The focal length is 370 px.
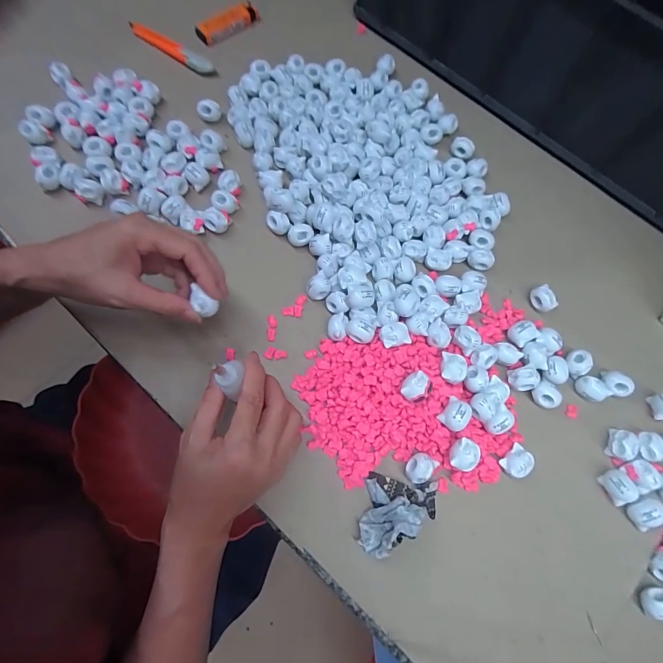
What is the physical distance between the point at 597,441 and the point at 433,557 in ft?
0.60

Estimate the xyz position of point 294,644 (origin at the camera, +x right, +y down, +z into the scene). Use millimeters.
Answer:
(-82, 703, 830)

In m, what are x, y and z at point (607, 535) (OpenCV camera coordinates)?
(0.233, 0.172, 0.311)

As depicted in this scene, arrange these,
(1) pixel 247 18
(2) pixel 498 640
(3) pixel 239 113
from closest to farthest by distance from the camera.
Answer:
1. (2) pixel 498 640
2. (3) pixel 239 113
3. (1) pixel 247 18

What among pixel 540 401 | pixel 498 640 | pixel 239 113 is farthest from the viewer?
pixel 239 113

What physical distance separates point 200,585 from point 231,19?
1.959 ft

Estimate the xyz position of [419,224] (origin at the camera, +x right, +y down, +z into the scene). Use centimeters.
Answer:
(9.1, -10.9, 37.8)

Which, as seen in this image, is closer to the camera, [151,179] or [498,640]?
[498,640]

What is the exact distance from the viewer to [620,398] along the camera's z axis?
1.163 ft

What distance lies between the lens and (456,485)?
32.0 cm

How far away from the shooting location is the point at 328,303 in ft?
1.15

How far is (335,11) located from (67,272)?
0.50 meters

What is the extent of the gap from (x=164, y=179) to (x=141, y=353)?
0.581 ft

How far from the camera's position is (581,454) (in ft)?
1.10

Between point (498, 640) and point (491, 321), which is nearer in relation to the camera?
point (498, 640)

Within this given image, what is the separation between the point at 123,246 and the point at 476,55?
0.45 m

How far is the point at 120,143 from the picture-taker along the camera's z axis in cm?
37.9

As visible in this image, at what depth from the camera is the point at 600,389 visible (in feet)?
1.11

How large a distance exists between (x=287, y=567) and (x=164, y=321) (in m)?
0.86

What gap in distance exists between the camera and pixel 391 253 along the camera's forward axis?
0.37 metres

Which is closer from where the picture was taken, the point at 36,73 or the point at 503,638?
the point at 503,638

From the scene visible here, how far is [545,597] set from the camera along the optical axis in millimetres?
296

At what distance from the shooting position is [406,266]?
36.4cm
